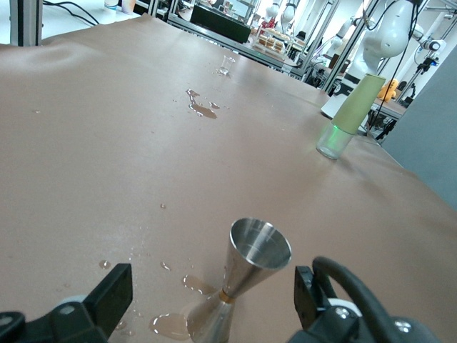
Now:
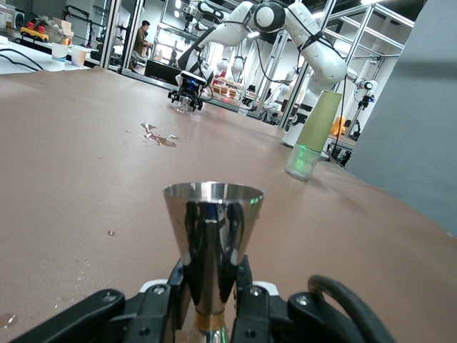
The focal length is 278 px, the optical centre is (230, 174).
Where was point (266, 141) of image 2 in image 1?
[304, 109]
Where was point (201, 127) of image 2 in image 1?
[240, 93]
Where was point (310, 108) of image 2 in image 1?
[355, 80]
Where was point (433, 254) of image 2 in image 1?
[439, 248]
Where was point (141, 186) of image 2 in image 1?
[185, 162]
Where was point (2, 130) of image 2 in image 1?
[77, 102]
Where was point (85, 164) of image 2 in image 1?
[141, 139]
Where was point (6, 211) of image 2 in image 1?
[91, 182]
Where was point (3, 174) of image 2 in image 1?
[84, 148]
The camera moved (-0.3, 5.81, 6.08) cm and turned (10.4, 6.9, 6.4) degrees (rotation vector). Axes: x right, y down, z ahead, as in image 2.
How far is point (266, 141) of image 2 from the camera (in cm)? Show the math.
Same point in image 1: (304, 109)
Lens distortion: small
Without the rotation = (304, 109) rotated by (-10.4, -6.9, -6.4) degrees = (263, 156)
Disparity in y = 156 - 141 = 15 px
Pixels from centre = 156 - 174 = -18 px
Depth = (focal length · move down - pixels from centre · move ahead) / disparity = (278 · 5.81 - (-18) · 6.08) / 15 = (1615.18 - (-109.44)) / 15 = 1724.62 / 15 = 115.0 cm
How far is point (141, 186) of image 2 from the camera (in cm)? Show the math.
Same point in image 1: (185, 162)
Lens distortion: small
Without the rotation = (185, 162) rotated by (-10.4, -6.9, -6.4) degrees = (151, 220)
Disparity in y = 220 - 186 = 34 px
Pixels from centre = 220 - 174 = 46 px
Depth = (focal length · move down - pixels from centre · move ahead) / disparity = (278 · 5.81 - 46 · 6.08) / 34 = (1615.18 - 279.68) / 34 = 1335.5 / 34 = 39.3 cm
